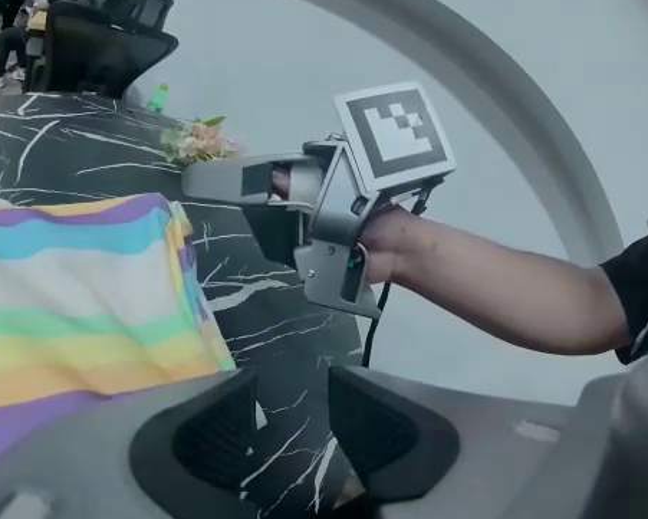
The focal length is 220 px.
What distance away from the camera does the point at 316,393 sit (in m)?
0.24

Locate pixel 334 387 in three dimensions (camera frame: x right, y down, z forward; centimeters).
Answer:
(0.6, 5.9, 9.3)

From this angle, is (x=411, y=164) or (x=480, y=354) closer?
(x=411, y=164)

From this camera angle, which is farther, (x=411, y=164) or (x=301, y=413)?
(x=301, y=413)

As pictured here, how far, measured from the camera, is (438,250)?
0.17 meters

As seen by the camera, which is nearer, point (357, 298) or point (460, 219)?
point (357, 298)

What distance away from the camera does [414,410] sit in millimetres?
55

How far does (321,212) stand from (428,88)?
807 mm

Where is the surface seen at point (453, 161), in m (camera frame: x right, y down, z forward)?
(0.085, -0.063, 0.128)

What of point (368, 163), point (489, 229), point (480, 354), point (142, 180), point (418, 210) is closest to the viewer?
point (368, 163)

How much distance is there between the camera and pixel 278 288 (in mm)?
322

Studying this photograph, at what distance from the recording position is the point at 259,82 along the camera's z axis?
73.1 cm

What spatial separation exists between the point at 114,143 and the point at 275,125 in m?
0.66

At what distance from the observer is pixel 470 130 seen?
1.990 feet

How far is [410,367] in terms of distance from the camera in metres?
0.86

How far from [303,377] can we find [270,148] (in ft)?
2.74

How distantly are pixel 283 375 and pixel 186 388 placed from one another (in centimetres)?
19.0

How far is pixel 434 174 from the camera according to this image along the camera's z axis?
128 millimetres

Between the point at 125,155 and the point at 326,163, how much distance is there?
33.9cm

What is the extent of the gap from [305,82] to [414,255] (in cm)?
85.7

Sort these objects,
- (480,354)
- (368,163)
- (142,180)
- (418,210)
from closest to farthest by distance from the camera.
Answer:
(368,163) → (418,210) → (142,180) → (480,354)

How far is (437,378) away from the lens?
83.8cm

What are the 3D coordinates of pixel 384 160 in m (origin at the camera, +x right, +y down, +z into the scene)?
(0.037, -0.058, 0.123)
